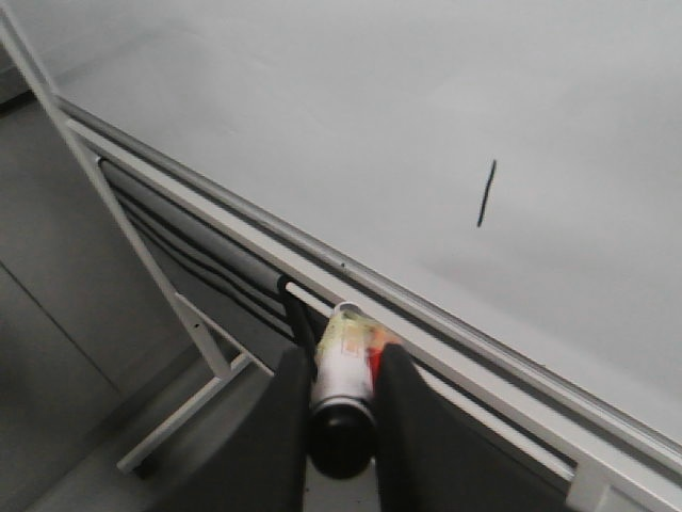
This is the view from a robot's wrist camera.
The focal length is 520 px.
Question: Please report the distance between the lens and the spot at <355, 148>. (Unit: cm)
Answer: 29.4

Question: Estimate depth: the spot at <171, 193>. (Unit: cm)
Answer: 58.1

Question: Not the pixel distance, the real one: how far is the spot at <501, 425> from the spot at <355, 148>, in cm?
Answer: 23.0

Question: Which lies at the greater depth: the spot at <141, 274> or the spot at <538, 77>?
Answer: spot at <141, 274>

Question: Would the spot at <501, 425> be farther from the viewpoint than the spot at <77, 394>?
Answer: no

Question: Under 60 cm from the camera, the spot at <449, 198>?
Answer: yes

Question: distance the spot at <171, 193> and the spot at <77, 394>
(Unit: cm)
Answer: 77.3

